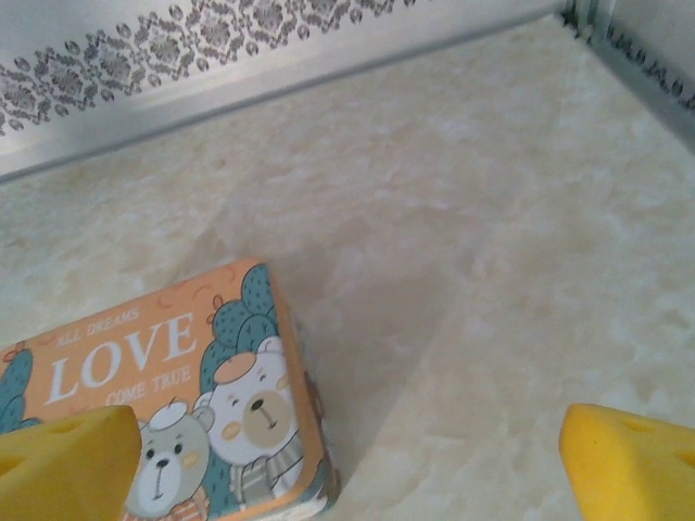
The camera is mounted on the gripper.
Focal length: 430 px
<question>Between the box seen at column 164, row 403 and point column 545, row 252, which is further from where the shot was taken?</question>
<answer>Point column 545, row 252</answer>
<question>please estimate depth for point column 379, row 299</question>
<answer>30 cm</answer>
<question>Checking: how far is point column 381, row 239 from my camera right now?</question>
<answer>33 cm</answer>
<question>In the actual world, the box seen at column 164, row 403 is how far from point column 545, row 252?</question>
<answer>25 cm</answer>
<question>Point column 234, row 64 and point column 25, row 378: which one is nearer to the camera?</question>
<answer>Point column 25, row 378</answer>
<question>What distance separates point column 153, row 407 from the camera?</question>
<answer>20 cm</answer>
<question>How long would a straight line from point column 153, row 407 to point column 502, row 52 be?</question>
<answer>44 cm</answer>
<question>What is the true 3D distance from point column 234, row 64 to point column 379, row 299?</question>
<answer>35 cm</answer>
